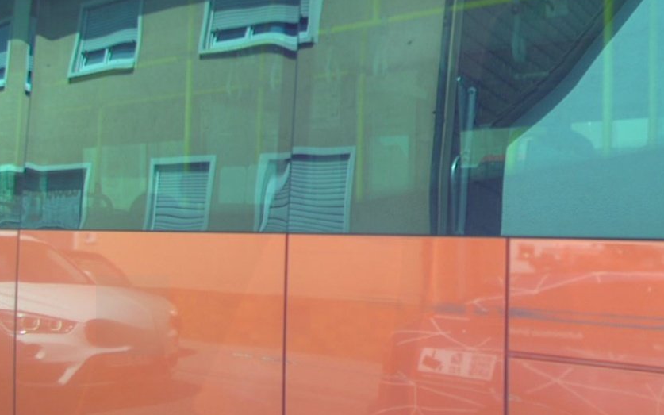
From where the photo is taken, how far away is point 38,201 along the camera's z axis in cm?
330

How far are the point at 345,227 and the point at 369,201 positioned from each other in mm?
110

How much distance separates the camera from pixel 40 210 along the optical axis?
131 inches

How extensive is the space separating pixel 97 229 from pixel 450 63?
1572mm

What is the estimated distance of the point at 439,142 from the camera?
230 cm

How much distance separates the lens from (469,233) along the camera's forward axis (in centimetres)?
208

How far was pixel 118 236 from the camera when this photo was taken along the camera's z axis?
2983mm

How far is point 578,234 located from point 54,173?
2294 mm

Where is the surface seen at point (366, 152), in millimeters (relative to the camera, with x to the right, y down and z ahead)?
(103, -158, 2354)

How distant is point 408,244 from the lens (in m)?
2.20

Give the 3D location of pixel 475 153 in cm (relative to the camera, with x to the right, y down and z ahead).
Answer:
(40, -15, 219)

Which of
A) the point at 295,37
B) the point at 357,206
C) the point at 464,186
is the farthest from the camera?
the point at 295,37

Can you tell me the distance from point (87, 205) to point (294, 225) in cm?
105

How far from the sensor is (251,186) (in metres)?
2.56

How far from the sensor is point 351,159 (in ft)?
7.97

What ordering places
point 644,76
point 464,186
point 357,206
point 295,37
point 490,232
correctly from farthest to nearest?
point 295,37, point 357,206, point 464,186, point 490,232, point 644,76

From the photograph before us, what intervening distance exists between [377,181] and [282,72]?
3.30 metres

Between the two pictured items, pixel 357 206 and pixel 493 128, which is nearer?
pixel 493 128

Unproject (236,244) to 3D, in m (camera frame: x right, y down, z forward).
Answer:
(-0.32, 0.12, 2.63)

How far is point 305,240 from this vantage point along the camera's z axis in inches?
97.0

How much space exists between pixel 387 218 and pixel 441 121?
311mm

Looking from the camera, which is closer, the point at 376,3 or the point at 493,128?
the point at 493,128

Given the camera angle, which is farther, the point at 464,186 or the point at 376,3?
the point at 376,3
